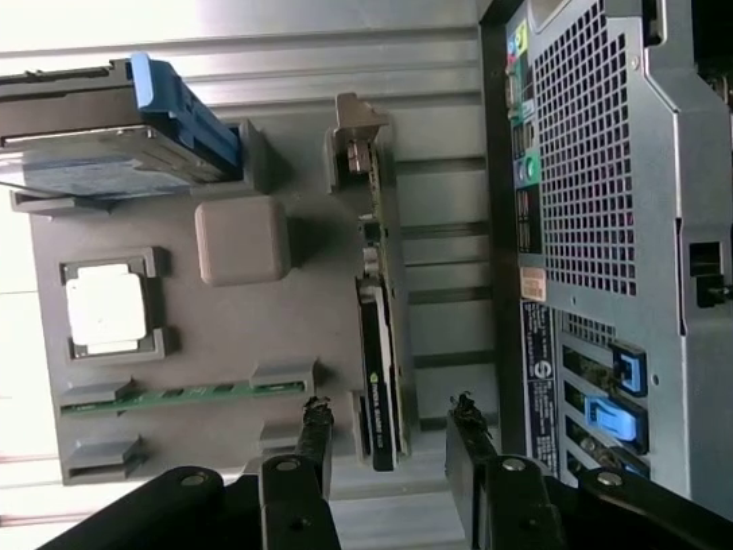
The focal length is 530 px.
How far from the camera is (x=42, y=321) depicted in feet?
1.03

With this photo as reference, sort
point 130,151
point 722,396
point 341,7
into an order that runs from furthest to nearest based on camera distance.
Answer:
point 341,7 > point 130,151 > point 722,396

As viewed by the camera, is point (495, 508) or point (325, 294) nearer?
point (495, 508)

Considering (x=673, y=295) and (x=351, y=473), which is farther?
(x=351, y=473)

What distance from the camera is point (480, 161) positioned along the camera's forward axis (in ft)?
1.06

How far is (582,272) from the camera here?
8.95 inches

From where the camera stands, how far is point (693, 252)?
158mm

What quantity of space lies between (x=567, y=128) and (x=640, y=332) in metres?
0.10

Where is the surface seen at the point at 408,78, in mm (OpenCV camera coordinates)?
(26, -119, 319)

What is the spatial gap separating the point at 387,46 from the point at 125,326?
225mm

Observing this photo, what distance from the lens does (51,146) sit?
0.17 meters

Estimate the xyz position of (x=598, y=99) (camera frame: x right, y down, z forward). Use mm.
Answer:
(90, -68, 203)

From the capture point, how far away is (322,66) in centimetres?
31.7

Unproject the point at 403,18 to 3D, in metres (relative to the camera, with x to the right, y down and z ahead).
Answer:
(0.022, -0.156, 0.316)

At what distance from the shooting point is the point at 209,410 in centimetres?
32.1

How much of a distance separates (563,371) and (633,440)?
0.12 metres

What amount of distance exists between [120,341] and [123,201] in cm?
8.2

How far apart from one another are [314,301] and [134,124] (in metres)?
0.17

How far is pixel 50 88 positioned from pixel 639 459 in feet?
0.77

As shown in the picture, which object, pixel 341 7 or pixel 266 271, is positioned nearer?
pixel 266 271

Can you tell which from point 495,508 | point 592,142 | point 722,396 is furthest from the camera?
point 592,142

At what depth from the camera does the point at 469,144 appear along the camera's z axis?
0.32 meters

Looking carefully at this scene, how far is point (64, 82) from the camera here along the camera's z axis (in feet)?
0.54
